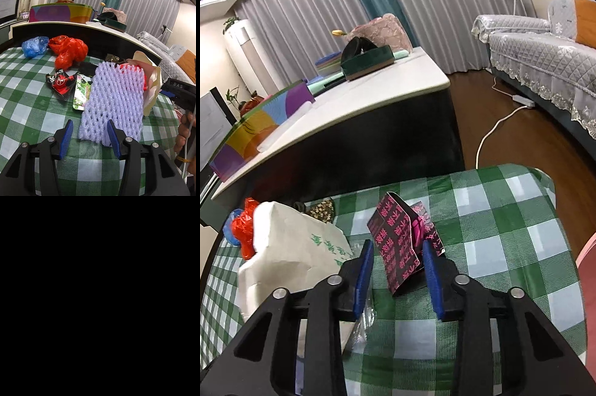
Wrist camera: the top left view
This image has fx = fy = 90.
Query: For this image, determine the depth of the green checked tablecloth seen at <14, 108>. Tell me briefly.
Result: It's 10.5 cm away.
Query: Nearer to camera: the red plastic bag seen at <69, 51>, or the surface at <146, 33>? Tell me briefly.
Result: The red plastic bag seen at <69, 51> is the nearer one.
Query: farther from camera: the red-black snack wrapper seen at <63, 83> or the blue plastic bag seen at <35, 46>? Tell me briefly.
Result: The blue plastic bag is further.
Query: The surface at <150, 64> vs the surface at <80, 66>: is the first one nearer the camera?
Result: yes
